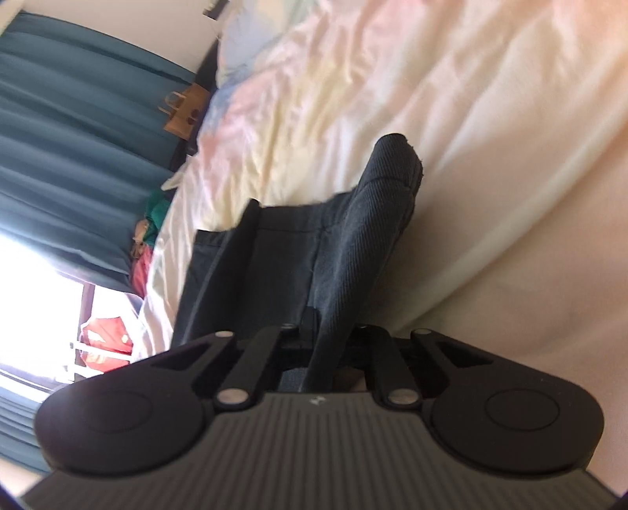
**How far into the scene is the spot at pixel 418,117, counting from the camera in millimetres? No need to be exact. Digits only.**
171

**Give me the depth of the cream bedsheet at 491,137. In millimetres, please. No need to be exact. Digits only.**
125

